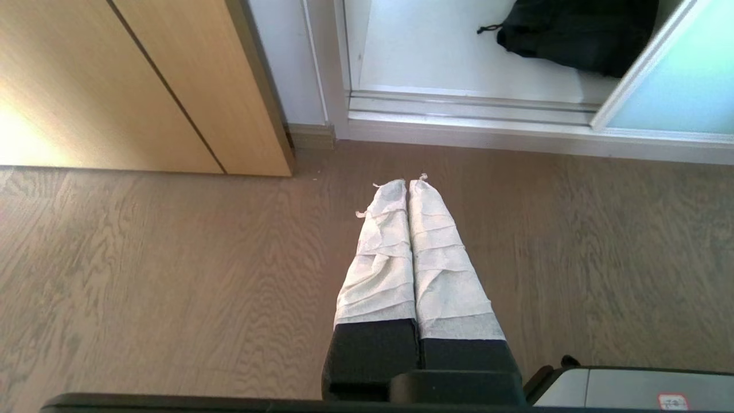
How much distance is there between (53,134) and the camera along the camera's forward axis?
2.495 ft

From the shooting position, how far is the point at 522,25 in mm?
938

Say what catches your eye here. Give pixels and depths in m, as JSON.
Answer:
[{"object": "wood floor", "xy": [172, 276], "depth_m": 0.782}]

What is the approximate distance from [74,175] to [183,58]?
565mm

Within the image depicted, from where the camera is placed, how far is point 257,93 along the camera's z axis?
0.613m

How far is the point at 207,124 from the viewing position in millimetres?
700

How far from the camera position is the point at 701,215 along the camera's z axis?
33.09 inches

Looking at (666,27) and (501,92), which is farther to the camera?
(501,92)

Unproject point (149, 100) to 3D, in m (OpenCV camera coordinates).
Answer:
(-0.376, -0.191, 0.644)

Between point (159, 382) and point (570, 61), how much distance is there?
1124mm

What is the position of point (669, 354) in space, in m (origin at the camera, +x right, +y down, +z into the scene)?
(0.575, 0.273, 0.705)

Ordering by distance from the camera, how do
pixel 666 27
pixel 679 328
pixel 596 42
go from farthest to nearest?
pixel 596 42 → pixel 679 328 → pixel 666 27

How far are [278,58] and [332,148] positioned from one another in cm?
27.6

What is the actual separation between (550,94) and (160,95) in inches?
33.49

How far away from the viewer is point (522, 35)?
934 millimetres

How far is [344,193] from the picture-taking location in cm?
86.9

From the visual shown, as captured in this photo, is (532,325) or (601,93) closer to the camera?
(532,325)

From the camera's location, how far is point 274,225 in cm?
83.2
